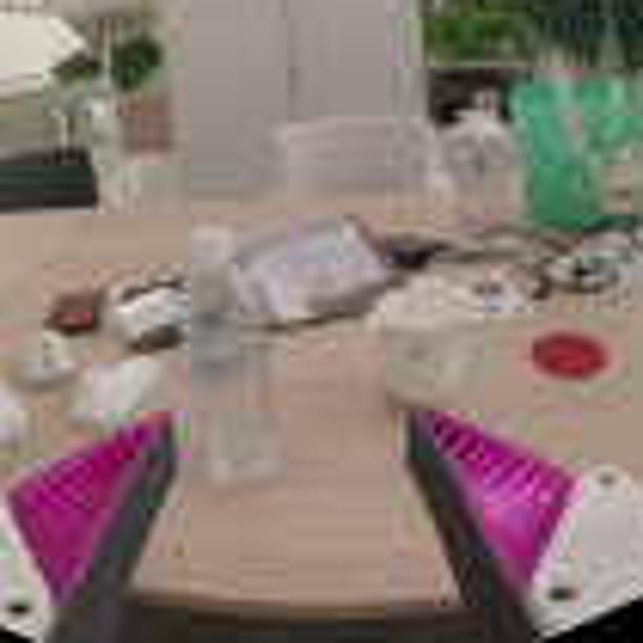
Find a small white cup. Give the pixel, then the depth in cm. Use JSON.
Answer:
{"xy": [419, 345], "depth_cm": 45.8}

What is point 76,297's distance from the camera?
73.3cm

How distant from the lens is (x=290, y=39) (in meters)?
2.765

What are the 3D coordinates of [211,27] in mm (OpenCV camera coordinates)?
(-637, -1680, 2714)

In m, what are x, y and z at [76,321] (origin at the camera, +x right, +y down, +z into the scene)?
(-0.329, 0.011, 0.674)

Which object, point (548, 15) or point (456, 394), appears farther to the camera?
point (548, 15)

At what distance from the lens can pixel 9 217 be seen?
4.271 ft

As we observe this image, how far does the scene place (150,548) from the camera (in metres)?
0.358

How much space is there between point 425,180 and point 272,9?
6.729ft

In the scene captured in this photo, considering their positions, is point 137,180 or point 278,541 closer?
point 278,541

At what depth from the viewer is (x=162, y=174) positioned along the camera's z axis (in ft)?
12.584

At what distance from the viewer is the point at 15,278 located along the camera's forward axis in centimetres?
86.8

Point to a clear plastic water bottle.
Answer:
[229,364]

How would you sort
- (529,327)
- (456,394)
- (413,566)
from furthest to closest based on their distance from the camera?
1. (529,327)
2. (456,394)
3. (413,566)

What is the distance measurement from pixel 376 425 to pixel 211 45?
291.7 cm

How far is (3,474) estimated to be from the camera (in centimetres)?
41.7

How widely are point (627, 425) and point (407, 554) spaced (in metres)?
0.240

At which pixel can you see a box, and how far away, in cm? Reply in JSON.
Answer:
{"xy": [297, 272], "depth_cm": 78.5}

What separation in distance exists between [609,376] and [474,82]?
3055mm

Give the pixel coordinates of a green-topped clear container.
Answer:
(572, 162)

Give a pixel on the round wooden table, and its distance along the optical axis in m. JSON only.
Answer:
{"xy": [278, 492], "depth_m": 0.417}

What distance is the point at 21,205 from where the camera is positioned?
155.8 centimetres
